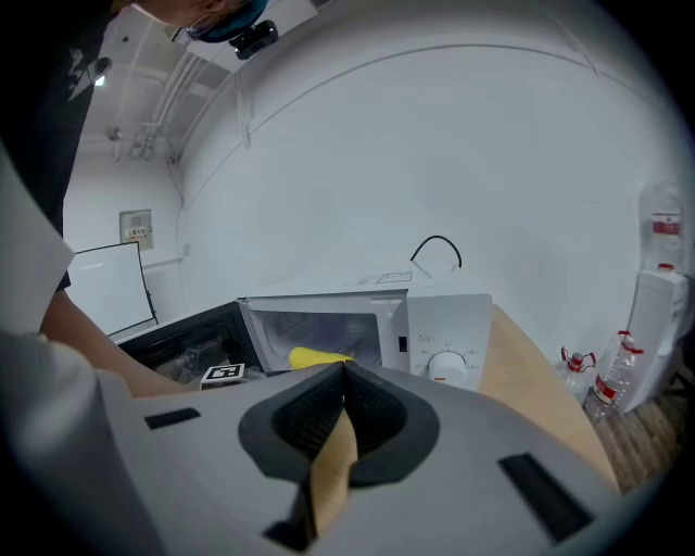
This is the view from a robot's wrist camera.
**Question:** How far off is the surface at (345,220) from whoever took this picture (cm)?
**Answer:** It's 74.4 cm away.

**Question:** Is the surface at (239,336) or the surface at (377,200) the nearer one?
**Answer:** the surface at (239,336)

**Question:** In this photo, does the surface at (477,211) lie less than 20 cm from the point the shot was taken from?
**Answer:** no

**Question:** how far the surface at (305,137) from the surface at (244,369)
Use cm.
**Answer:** That's roughly 105.9 cm.

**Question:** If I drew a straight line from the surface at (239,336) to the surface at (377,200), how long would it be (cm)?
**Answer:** That's roughly 68.9 cm.

